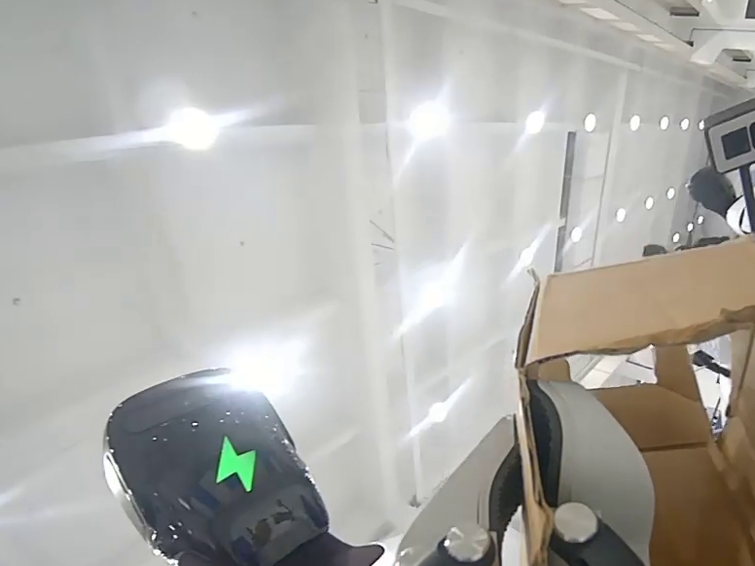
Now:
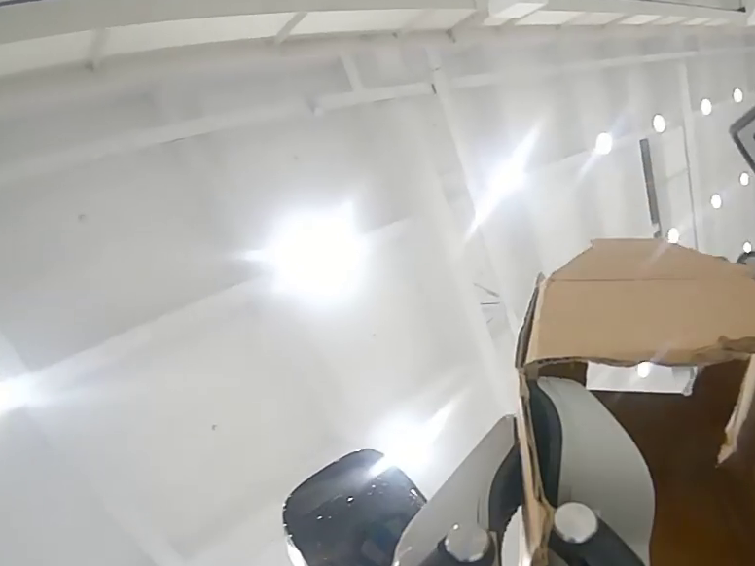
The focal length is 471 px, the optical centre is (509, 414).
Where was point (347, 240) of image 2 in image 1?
[239, 128]
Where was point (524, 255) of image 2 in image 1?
[431, 208]
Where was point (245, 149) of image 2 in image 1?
out of view
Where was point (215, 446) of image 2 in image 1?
[18, 325]
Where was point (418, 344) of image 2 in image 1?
[296, 269]
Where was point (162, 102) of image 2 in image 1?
out of view
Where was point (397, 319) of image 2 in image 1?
[278, 234]
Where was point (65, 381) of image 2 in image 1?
out of view
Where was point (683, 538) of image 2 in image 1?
hidden
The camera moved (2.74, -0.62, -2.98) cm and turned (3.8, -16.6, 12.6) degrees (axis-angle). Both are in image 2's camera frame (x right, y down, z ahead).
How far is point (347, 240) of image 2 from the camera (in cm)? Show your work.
Same point in image 1: (239, 128)
Lens distortion: too large to triangulate
Estimated depth ≈ 350.4 cm
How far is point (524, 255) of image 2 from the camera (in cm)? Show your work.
Same point in image 1: (431, 208)
Lens distortion: small
Without the rotation = (431, 208) rotated by (-3.8, 16.6, -12.6) degrees = (530, 254)
Parallax in x = 530 - 524 = 6 px, too small to triangulate
Estimated depth ≈ 460.1 cm
